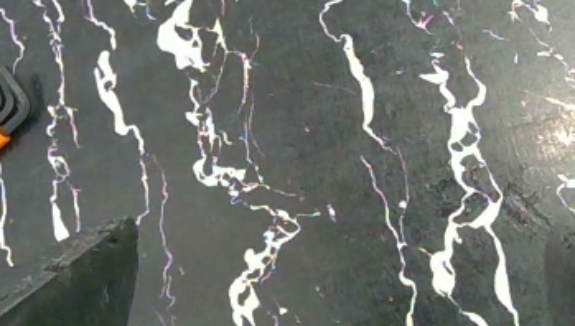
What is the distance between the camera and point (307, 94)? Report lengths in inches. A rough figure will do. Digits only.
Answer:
15
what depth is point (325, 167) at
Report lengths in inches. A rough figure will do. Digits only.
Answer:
14
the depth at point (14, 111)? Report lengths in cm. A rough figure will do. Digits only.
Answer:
44
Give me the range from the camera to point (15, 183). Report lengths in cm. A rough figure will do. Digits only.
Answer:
44
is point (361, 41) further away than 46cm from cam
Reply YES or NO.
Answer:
NO
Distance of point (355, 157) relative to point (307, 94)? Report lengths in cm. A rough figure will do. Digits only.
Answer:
4
